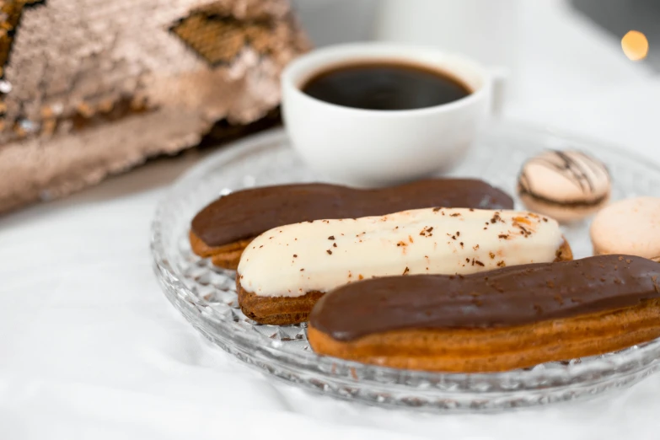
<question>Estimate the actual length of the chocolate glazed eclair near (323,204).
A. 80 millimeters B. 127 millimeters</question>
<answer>B. 127 millimeters</answer>
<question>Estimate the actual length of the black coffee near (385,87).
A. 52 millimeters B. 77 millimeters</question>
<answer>B. 77 millimeters</answer>
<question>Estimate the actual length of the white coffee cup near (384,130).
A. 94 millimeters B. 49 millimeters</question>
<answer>A. 94 millimeters</answer>
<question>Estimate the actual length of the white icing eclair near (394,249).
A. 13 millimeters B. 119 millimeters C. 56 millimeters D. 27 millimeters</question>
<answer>B. 119 millimeters</answer>
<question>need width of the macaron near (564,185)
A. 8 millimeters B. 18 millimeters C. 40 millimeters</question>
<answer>C. 40 millimeters</answer>
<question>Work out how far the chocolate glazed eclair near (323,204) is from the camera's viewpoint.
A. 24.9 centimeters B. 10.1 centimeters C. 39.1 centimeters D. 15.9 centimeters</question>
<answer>C. 39.1 centimeters</answer>
